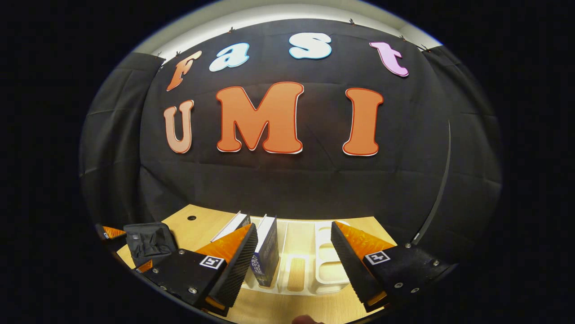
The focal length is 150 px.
From this vantage point, how far off is the spot at <330, 203>? Roughly is fine.
=> 25 inches
Please verify whether the lens is less than 59 inches from the spot at <335, 206>. Answer yes or no.
=> Yes
Find the real distance, not the image one, between the spot at <180, 211> and the spot at <335, 206>. Roughly is fine.
=> 36 inches
Depth ordering question: the spot at <302, 65> in front of the spot at <189, 84> relative to the camera? Answer yes or no.
=> Yes
How far is the spot at <180, 211> from me, looking through this camera? Roughly is fine.
=> 27 inches
How far does the spot at <240, 91> sit from the spot at <330, 203>? Roughly is fine.
=> 27 inches
What depth does the camera see the spot at <391, 160> at? Roughly is fine.
=> 21 inches
How much distance separates the camera from the spot at <240, 91>? Roughly is fine.
=> 20 inches
